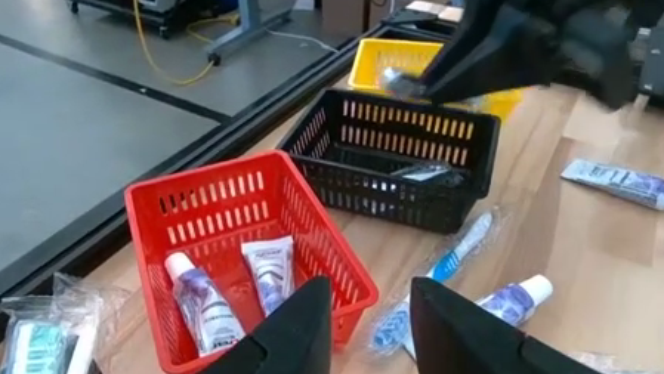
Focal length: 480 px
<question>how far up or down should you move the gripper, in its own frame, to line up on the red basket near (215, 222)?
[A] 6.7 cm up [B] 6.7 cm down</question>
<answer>[B]</answer>
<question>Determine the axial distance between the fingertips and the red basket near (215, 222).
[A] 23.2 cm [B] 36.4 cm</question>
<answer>[A]</answer>
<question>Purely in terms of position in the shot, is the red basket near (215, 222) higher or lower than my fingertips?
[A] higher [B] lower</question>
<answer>[A]</answer>
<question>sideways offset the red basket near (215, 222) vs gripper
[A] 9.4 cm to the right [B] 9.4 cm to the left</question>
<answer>[B]</answer>
